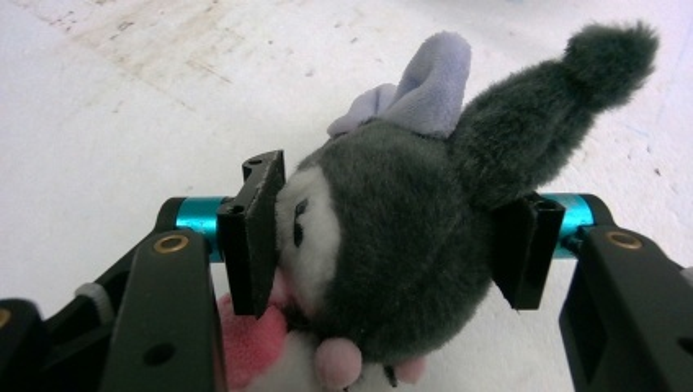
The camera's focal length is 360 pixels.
- From where the camera is, is point <559, 38> the more distant one compared to point <481, 133>?
- yes
- Guess how far the grey plush toy at <409, 221> is from the lens.
- approximately 0.081 m
- Find the depth of point <118, 77>.
- approximately 0.177 m
- Report the point-to-point distance between point <481, 133> and the grey plush toy at <409, 221>.
- approximately 0.026 m
